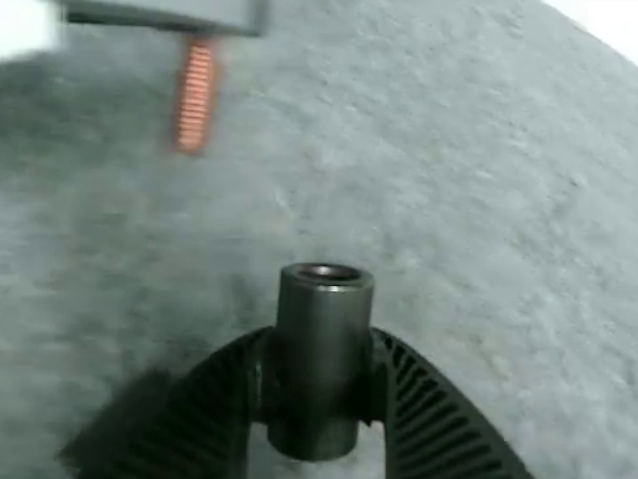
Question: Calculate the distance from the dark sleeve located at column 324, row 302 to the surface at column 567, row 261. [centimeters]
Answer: Between the dark sleeve located at column 324, row 302 and the surface at column 567, row 261, the distance is 19.0 cm.

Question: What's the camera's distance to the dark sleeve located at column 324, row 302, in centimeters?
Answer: The dark sleeve located at column 324, row 302 has a depth from the camera of 11.2 cm.

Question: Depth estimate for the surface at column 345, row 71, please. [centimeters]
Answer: From the lens, the surface at column 345, row 71 is about 31.2 cm away.

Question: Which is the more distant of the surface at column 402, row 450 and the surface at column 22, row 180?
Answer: Depth comparison of the surface at column 402, row 450 and the surface at column 22, row 180: the farther is the surface at column 22, row 180.

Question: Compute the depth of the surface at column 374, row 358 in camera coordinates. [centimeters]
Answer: The camera depth at the surface at column 374, row 358 is 11.9 cm.

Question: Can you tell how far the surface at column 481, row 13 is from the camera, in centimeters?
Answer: Seen from the camera, the surface at column 481, row 13 lies at a depth of 39.1 cm.

